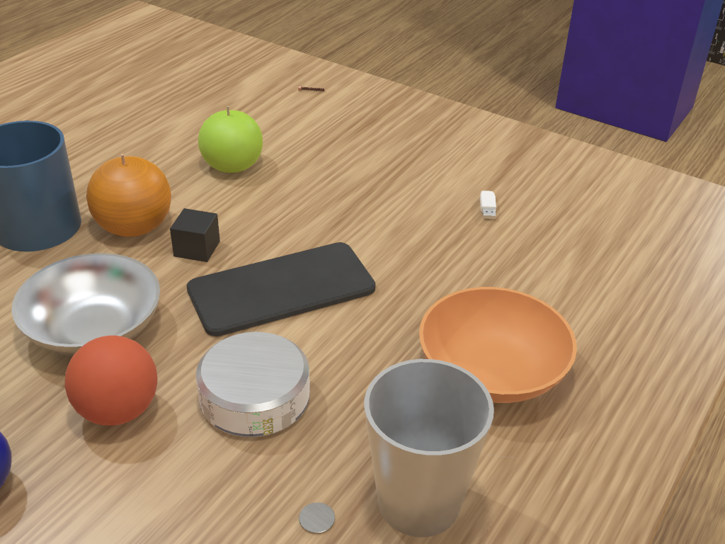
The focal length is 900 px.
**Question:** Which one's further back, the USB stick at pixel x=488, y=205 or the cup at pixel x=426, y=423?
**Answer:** The USB stick.

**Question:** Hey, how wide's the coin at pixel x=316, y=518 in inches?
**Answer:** 0.9 inches.

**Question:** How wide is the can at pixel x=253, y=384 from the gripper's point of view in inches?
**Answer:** 3.2 inches.

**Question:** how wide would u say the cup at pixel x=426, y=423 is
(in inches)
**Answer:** 2.9 inches.

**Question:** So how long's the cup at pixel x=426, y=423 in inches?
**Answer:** 4.6 inches.

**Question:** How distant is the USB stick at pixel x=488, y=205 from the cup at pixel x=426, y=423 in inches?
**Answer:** 13.2 inches.

